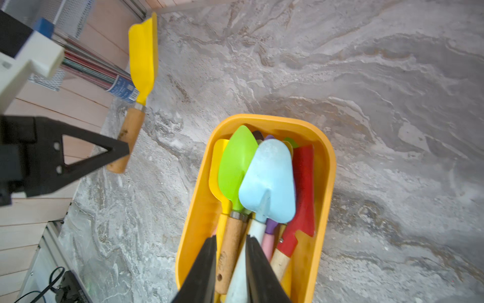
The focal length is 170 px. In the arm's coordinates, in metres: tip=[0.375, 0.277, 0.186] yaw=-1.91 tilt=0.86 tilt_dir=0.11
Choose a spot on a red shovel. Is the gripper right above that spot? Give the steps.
Red shovel: pixel (301, 223)
Spot straight below the gripper: (279, 224)
Gap right in the image ≈ 0.025 m
Gap up in the image ≈ 0.002 m
Image right, in the arm's axes = (cos(yaw), sin(yaw)) = (cos(-1.91), sin(-1.91)) = (-0.333, -0.943)
Image up, in the arm's axes = (-sin(yaw), cos(yaw)) = (0.943, -0.333)
Move = gap right * image right + gap up * image up = 0.025 * (-0.333, -0.943) + 0.002 * (0.943, -0.333) = (-0.006, -0.024) m
New position = tip + move = (0.375, 0.277) + (-0.006, -0.024) = (0.369, 0.253) m
Distance to move = sqrt((-0.006)^2 + (-0.024)^2) = 0.025 m
Lined up (within 0.02 m)? 0.025 >= 0.02, so no
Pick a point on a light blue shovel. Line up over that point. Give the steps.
Light blue shovel: pixel (266, 191)
Spot straight below the gripper: (279, 224)
Gap right in the image ≈ -0.016 m
Gap up in the image ≈ 0.036 m
Image right, in the arm's axes = (cos(yaw), sin(yaw)) = (cos(-1.91), sin(-1.91)) = (-0.333, -0.943)
Image up, in the arm's axes = (-sin(yaw), cos(yaw)) = (0.943, -0.333)
Move = gap right * image right + gap up * image up = -0.016 * (-0.333, -0.943) + 0.036 * (0.943, -0.333) = (0.039, 0.003) m
New position = tip + move = (0.375, 0.277) + (0.039, 0.003) = (0.414, 0.280) m
Distance to move = sqrt(0.039^2 + 0.003^2) = 0.039 m
Lined up already (within 0.02 m)? 0.039 >= 0.02, so no
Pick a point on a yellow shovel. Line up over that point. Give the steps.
Yellow shovel: pixel (143, 33)
Spot straight below the gripper: (279, 224)
Gap right in the image ≈ -0.132 m
Gap up in the image ≈ 0.213 m
Image right, in the arm's axes = (cos(yaw), sin(yaw)) = (cos(-1.91), sin(-1.91)) = (-0.333, -0.943)
Image up, in the arm's axes = (-sin(yaw), cos(yaw)) = (0.943, -0.333)
Move = gap right * image right + gap up * image up = -0.132 * (-0.333, -0.943) + 0.213 * (0.943, -0.333) = (0.245, 0.054) m
New position = tip + move = (0.375, 0.277) + (0.245, 0.054) = (0.620, 0.331) m
Distance to move = sqrt(0.245^2 + 0.054^2) = 0.251 m
Lined up already (within 0.02 m)? 0.251 >= 0.02, so no
